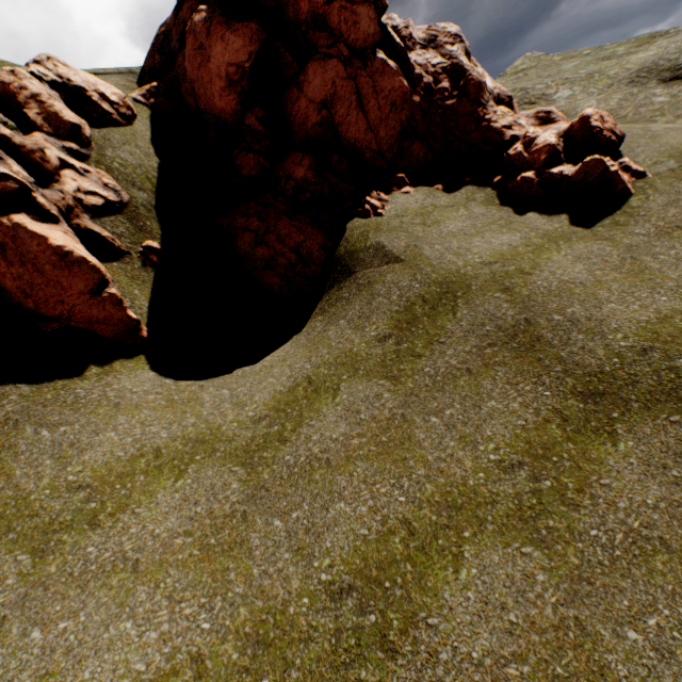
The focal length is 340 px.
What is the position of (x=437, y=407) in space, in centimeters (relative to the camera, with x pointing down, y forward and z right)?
(117, 598, 169)

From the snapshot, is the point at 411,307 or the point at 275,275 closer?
the point at 411,307

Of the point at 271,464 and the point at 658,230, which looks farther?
the point at 658,230

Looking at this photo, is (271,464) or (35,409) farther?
(35,409)

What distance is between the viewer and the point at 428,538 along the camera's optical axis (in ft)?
15.4

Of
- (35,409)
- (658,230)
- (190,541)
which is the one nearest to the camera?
(190,541)

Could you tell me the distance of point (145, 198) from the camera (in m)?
9.63

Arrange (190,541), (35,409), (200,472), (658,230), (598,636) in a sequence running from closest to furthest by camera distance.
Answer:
1. (598,636)
2. (190,541)
3. (200,472)
4. (35,409)
5. (658,230)

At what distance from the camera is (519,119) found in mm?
11633

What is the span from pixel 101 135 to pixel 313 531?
11.7 meters

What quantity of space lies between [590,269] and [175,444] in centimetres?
895

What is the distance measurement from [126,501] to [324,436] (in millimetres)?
3335

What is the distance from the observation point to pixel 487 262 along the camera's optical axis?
772cm

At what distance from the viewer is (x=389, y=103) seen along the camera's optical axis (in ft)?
35.0

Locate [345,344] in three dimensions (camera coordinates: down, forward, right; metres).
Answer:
(0.08, 7.40, 0.10)

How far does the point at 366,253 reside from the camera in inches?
351

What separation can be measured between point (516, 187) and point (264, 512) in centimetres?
1040

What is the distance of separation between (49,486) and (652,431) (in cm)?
958

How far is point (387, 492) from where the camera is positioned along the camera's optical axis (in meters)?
5.17

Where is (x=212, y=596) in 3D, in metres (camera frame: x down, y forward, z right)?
(3.43, 4.58, -1.72)

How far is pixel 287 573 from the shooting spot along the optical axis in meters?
4.70

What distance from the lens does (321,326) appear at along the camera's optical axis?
848 cm

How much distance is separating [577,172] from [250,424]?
9.99 metres
